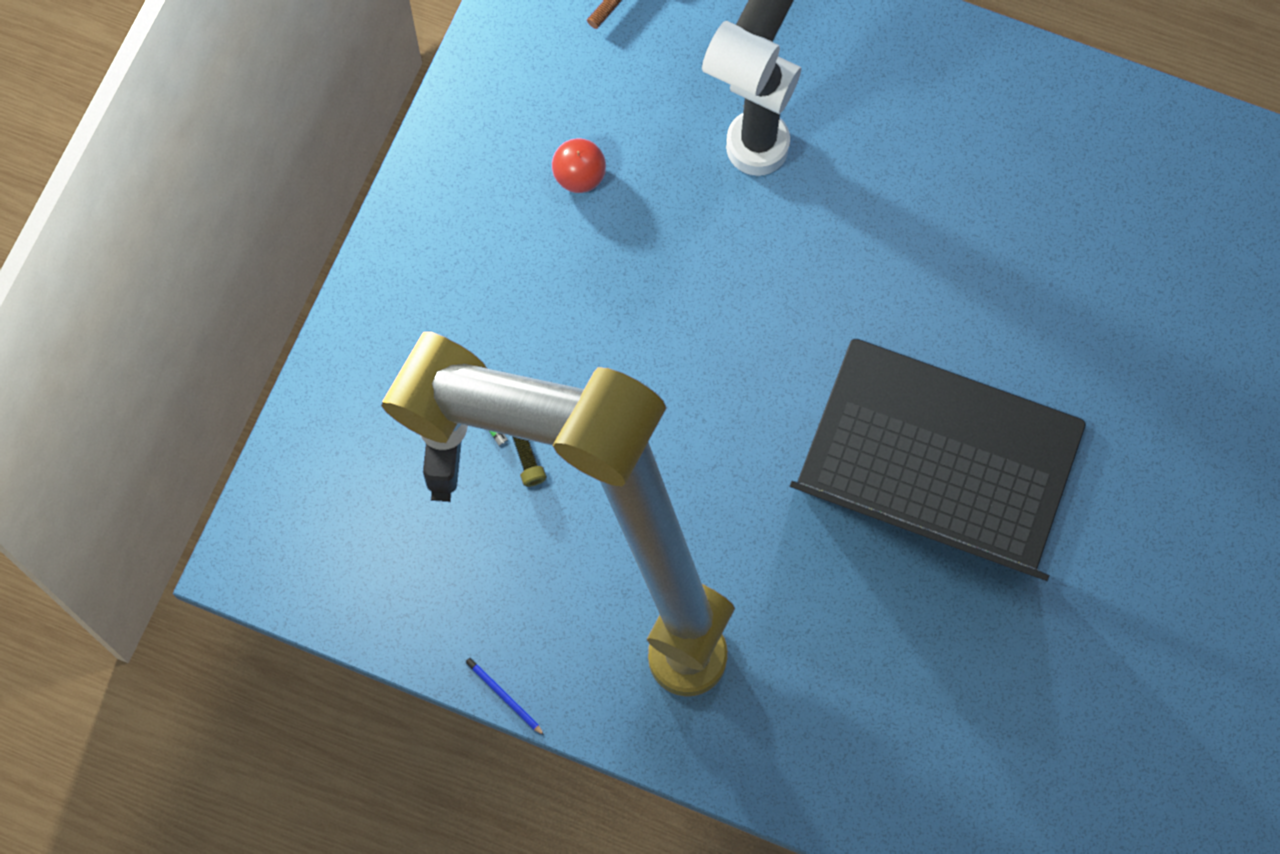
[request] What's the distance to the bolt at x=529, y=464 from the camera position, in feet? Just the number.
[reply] 8.8
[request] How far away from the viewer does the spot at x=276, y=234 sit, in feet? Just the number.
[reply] 11.1
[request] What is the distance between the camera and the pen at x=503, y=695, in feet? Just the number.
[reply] 8.5
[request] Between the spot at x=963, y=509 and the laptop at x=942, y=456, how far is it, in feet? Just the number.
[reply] 0.2
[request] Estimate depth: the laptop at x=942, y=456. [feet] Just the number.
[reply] 8.8
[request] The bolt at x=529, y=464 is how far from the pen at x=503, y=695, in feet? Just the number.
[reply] 0.9
